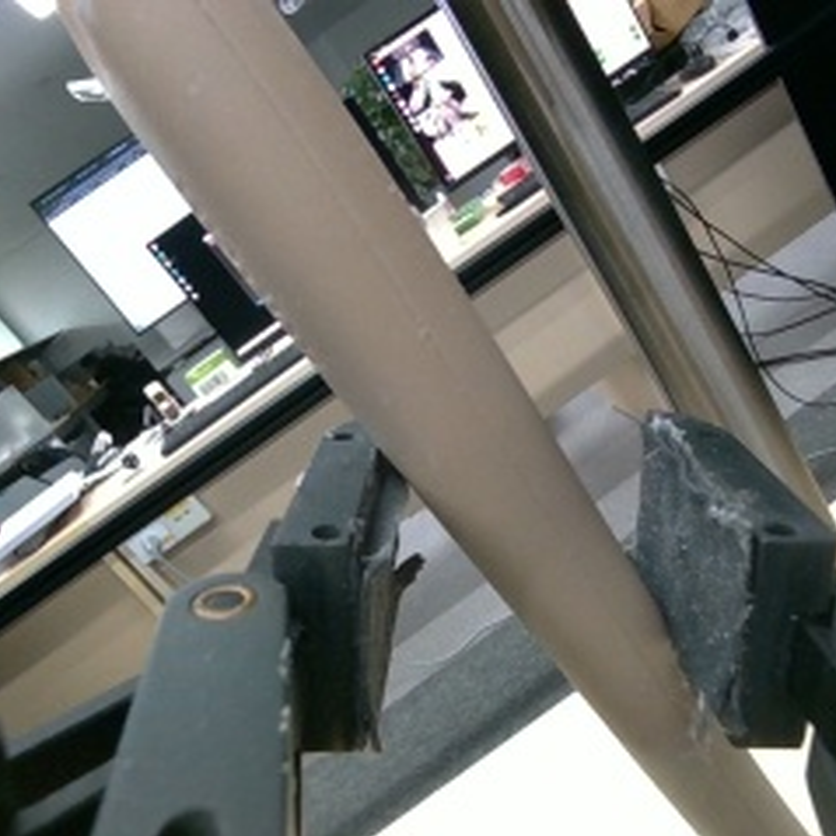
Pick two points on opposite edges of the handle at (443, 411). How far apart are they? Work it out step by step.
Actual size ≈ 1.7 cm
Edge pixels: (387, 453), (509, 364)
Apparent size = √((509 - 387)² + (453 - 364)²) = 151 px
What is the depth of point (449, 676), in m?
1.676
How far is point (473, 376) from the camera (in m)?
0.083
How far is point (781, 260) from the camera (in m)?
1.957
